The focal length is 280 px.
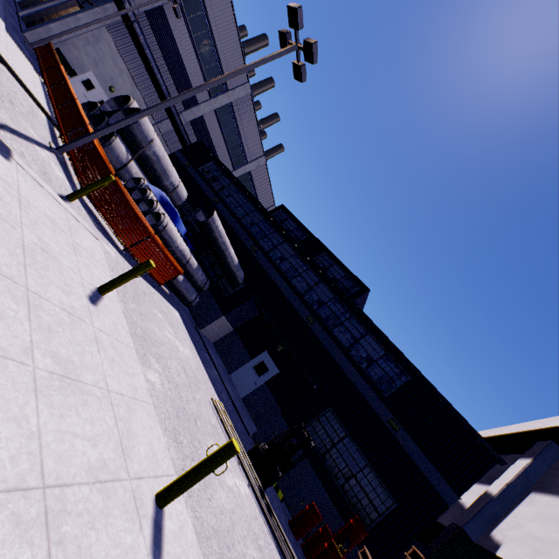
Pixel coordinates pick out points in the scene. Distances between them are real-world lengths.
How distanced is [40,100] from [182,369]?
1210 centimetres

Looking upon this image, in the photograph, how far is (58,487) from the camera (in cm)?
253

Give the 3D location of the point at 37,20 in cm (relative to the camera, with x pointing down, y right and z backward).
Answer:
(-2070, -1938, -2234)

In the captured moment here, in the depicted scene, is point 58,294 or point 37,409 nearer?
point 37,409

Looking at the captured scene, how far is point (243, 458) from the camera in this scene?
338 inches

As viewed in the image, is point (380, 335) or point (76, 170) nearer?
point (76, 170)

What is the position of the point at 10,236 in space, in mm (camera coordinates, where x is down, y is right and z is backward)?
(-628, -3900, -4059)

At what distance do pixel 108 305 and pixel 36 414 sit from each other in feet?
11.2

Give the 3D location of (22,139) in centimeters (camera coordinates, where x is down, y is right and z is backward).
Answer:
(-362, -664, -722)

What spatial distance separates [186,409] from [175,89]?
27940 mm

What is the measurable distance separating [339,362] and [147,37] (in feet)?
90.4

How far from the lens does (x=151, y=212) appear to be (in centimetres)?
1249

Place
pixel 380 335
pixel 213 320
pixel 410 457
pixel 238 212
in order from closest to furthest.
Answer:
1. pixel 410 457
2. pixel 380 335
3. pixel 213 320
4. pixel 238 212

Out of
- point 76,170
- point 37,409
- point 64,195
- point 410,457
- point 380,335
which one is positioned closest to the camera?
point 37,409

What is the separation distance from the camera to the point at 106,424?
3.64m

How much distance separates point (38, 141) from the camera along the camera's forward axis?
27.5ft

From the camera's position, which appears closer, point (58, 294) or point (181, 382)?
point (58, 294)

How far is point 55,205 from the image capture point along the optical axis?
20.6 feet

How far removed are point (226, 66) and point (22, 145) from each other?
2510cm

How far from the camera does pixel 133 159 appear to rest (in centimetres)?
1492

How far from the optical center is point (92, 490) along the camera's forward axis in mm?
2846

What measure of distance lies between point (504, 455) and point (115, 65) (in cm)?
3629

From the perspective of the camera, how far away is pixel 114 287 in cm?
586
